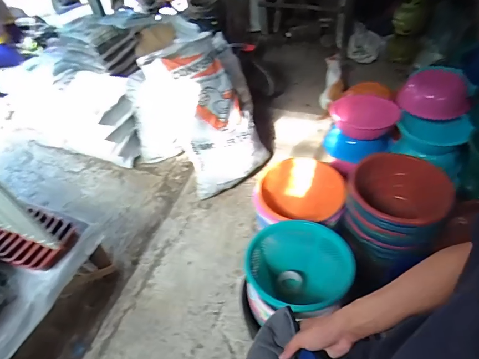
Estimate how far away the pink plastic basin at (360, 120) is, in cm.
174.8
